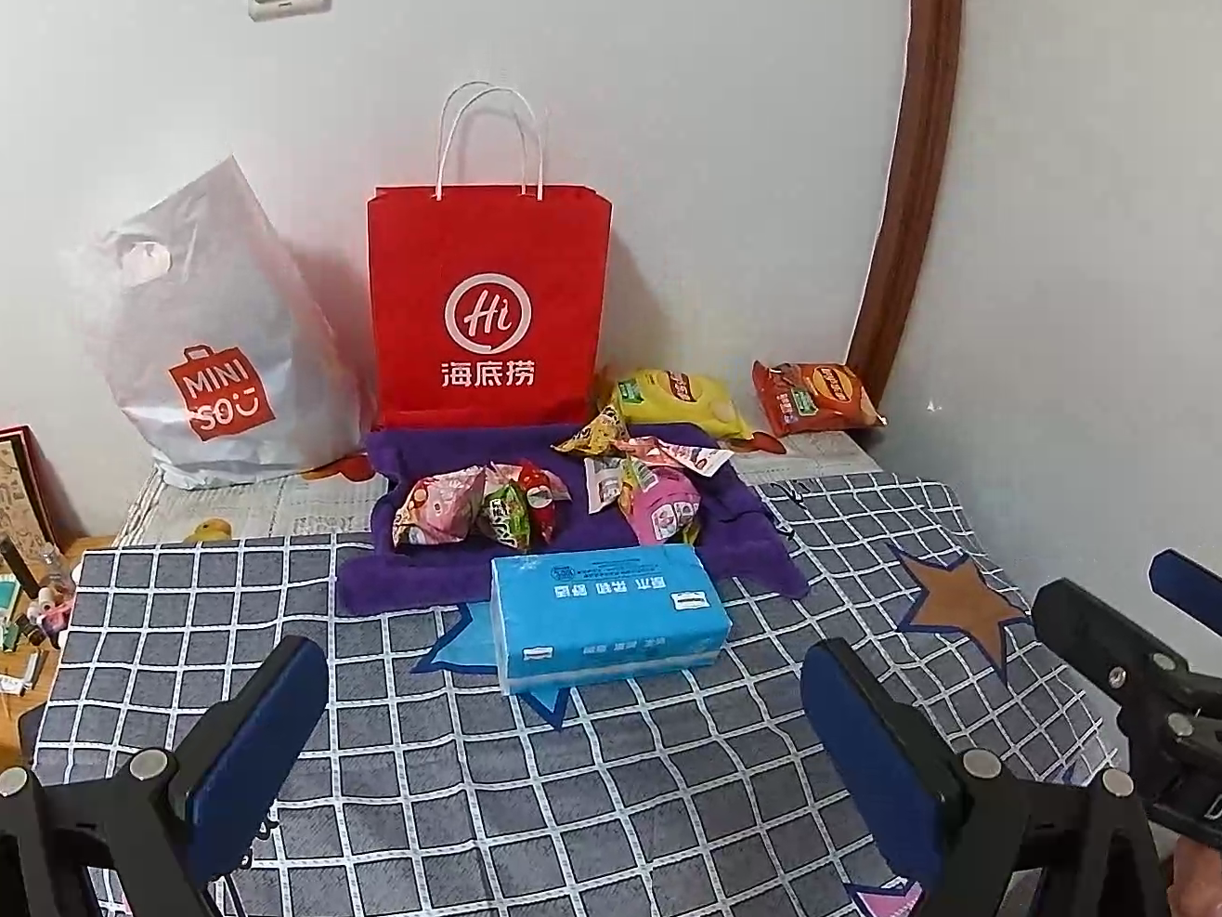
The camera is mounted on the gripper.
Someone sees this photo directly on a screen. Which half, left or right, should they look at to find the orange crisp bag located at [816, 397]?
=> right
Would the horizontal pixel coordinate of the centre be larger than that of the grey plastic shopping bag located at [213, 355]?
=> yes
